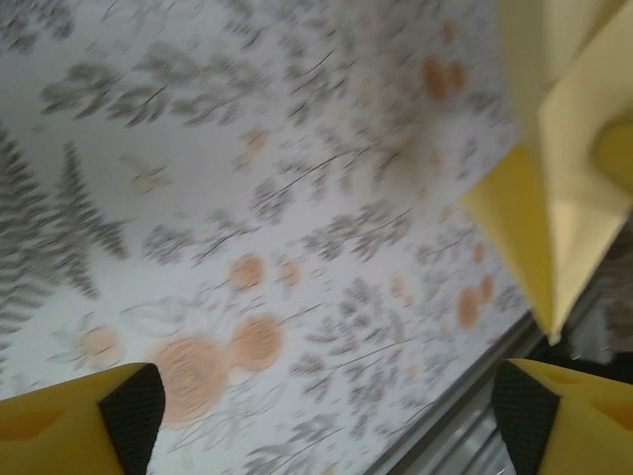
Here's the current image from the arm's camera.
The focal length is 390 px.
The depth at the spot at 516,164 is 8 in.
Seen from the camera, the paper seen at 564,178 lies at a depth of 7 in.
The camera is separated from the spot at 336,105 by 10 in.
Comparing how far the spot at 237,36 and the spot at 350,296 are from the camera, the farther is the spot at 350,296.
Of the pair the spot at 230,299 and the spot at 82,220, the one farther out is the spot at 230,299.
Along the camera's viewing axis, the spot at 363,162 is 10 in out.
